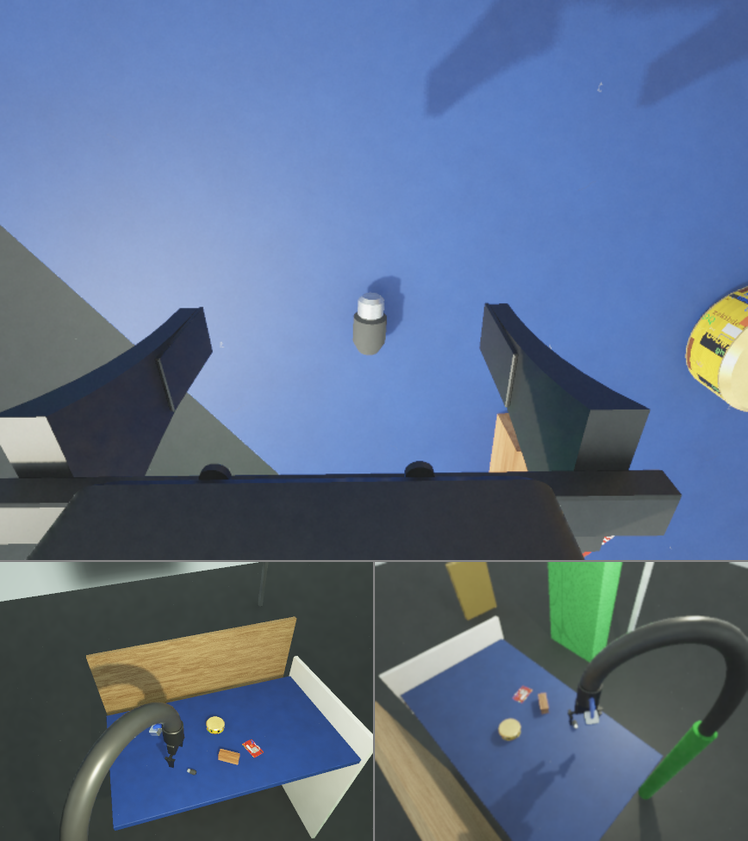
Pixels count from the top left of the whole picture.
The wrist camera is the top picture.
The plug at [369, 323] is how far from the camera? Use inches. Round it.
9 inches
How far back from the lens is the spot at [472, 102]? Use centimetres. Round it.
21 centimetres
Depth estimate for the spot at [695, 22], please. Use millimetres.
202 millimetres
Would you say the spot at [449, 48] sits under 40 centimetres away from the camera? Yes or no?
yes
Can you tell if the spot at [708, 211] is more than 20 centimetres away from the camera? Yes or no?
yes
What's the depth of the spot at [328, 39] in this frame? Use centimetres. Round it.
20 centimetres
